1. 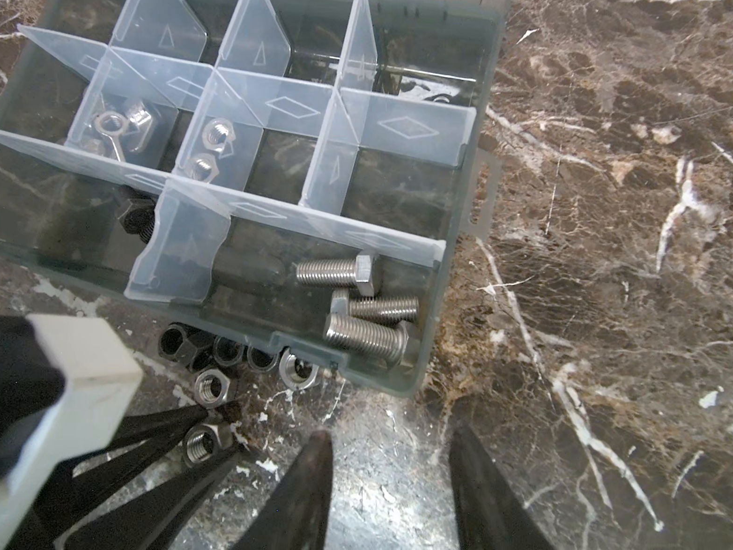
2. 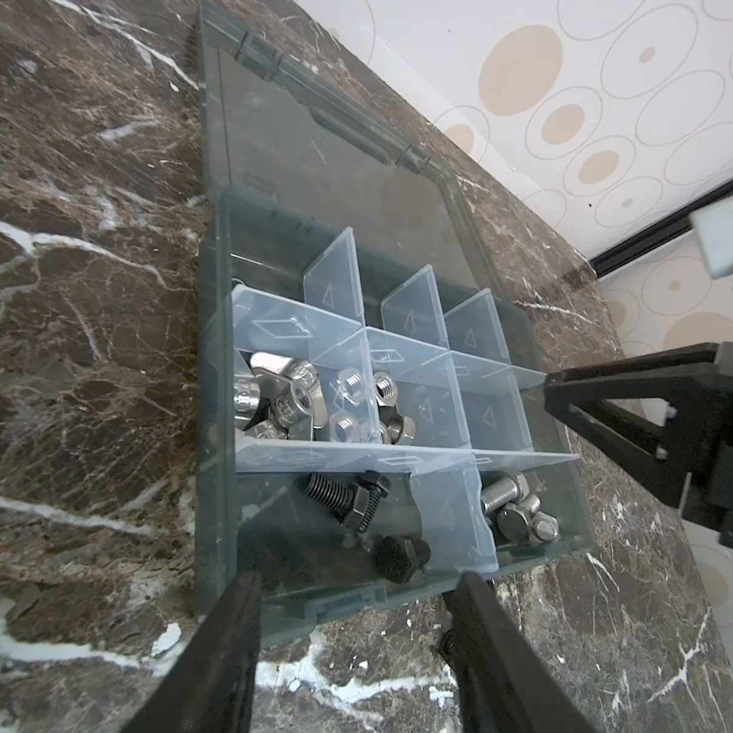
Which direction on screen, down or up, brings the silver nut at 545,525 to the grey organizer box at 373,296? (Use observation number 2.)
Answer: up
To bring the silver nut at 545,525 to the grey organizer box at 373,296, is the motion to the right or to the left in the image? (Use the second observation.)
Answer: left
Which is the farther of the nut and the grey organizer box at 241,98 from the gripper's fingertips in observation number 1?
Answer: the grey organizer box
